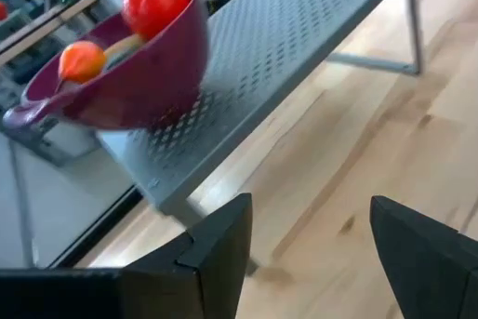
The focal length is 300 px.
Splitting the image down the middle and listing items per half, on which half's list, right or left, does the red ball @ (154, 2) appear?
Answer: left
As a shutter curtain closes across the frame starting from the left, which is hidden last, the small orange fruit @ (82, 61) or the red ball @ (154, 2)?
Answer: the red ball
